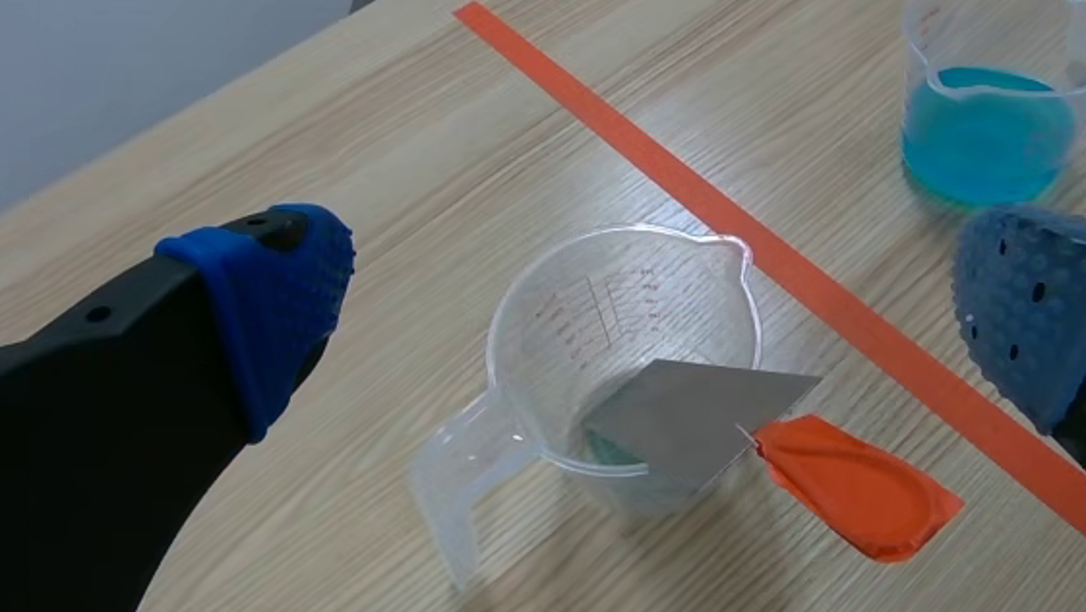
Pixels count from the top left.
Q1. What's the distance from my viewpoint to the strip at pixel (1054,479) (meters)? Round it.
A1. 0.28 m.

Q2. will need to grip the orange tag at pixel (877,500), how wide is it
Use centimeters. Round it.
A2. 2 cm.

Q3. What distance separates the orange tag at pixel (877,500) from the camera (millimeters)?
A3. 146 mm.

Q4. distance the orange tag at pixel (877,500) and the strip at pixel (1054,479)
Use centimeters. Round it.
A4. 19 cm.

